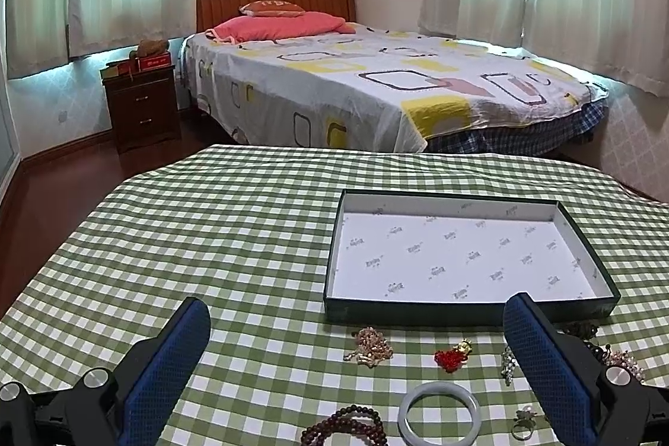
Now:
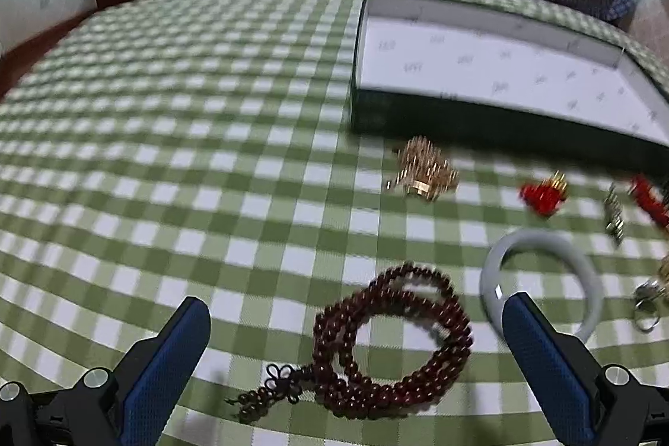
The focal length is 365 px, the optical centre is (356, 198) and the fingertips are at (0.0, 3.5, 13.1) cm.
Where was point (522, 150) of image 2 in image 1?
[443, 326]
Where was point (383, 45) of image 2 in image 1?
[353, 243]
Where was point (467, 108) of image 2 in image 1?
[403, 305]
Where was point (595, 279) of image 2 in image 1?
[478, 410]
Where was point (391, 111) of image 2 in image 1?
[352, 310]
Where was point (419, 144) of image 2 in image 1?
[367, 331]
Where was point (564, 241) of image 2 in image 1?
[460, 388]
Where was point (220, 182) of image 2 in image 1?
[245, 355]
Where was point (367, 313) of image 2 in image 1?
[329, 431]
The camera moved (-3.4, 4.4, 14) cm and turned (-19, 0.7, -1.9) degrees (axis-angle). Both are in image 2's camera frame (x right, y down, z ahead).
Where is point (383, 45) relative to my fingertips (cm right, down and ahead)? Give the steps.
In image 1: (353, 243)
Lens distortion: too large to triangulate
Depth ≈ 31.8 cm
Right of the camera ≈ 2.5 cm
Down from the camera ≈ -14.2 cm
From the fingertips = (right, down, depth) - fingertips = (2.5, -14.2, 31.8) - (0.0, 3.5, 13.1) = (2.5, -17.7, 18.7) cm
Would closing now pinch that exact spot? no
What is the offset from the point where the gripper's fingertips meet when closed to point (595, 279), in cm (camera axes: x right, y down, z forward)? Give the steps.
In image 1: (478, 410)
Lens distortion: too large to triangulate
Depth ≈ 16.1 cm
Right of the camera ≈ 12.7 cm
Down from the camera ≈ 4.3 cm
From the fingertips = (right, down, depth) - fingertips = (12.7, 4.3, 16.1) - (0.0, 3.5, 13.1) = (12.7, 0.8, 3.0) cm
Would closing now pinch that exact spot? no
